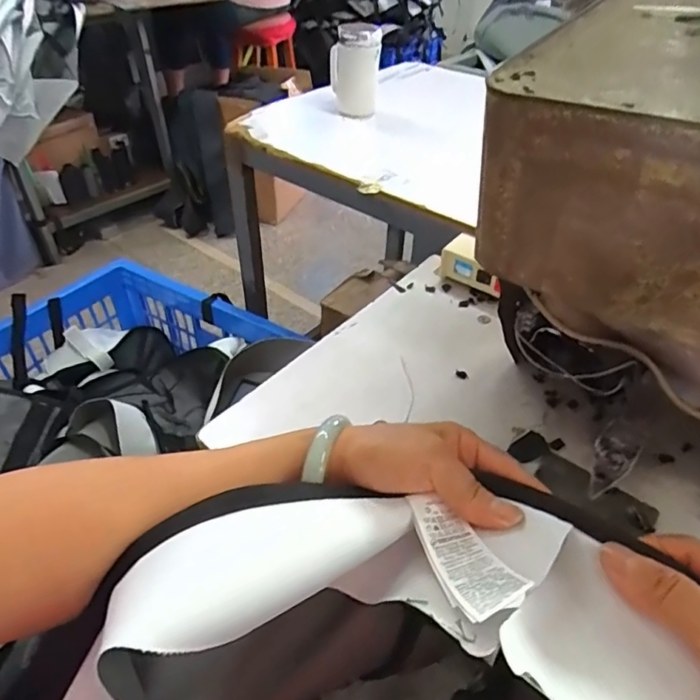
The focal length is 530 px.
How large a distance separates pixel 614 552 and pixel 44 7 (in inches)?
79.38

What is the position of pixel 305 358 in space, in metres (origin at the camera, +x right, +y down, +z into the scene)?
(-0.048, 0.009, 0.568)

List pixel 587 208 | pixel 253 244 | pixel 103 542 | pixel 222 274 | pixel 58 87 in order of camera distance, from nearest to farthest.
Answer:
pixel 587 208 → pixel 103 542 → pixel 253 244 → pixel 58 87 → pixel 222 274

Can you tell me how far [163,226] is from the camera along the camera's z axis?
2074 mm

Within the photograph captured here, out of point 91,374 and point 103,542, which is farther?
point 91,374

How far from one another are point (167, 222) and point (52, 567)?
198.5 cm

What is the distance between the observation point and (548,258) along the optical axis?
0.899 feet

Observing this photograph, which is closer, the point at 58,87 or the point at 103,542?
the point at 103,542

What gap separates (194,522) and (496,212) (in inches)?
8.86

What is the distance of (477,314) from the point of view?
0.626 metres

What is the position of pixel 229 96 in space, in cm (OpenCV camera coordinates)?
(-44.9, -94.1, 198.6)

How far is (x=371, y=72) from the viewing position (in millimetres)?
949

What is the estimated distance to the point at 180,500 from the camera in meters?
0.286

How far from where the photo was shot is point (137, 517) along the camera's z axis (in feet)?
0.934

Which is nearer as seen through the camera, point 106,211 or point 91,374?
point 91,374

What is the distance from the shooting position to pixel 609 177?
0.766 feet

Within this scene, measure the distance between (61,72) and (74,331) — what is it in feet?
2.739

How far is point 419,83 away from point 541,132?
3.650 ft

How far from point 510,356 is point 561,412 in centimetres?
8.2

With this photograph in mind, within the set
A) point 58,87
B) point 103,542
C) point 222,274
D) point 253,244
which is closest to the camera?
point 103,542

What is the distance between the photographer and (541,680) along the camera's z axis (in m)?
0.227

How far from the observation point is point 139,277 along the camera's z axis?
1168mm

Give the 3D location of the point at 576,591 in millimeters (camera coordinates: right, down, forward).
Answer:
(110, 117, 259)
